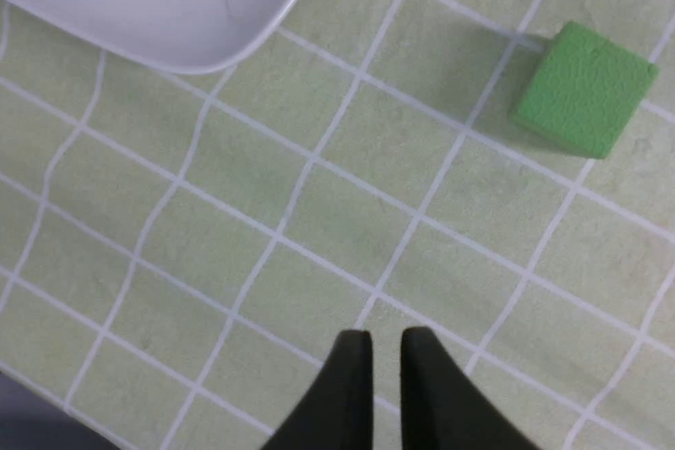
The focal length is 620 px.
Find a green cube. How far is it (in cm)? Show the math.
Location: (582, 90)
Edge pixels: (538, 65), (630, 120)
Size in pixels = sqrt((630 - 538)^2 + (120 - 65)^2) = 107 px
Physical size: about 3.6 cm
Depth = focal length * physical size / size in pixels = 620 * 3.6 / 107 = 20.9 cm
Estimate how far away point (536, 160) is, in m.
0.25
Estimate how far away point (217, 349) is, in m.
0.27
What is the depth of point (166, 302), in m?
0.27
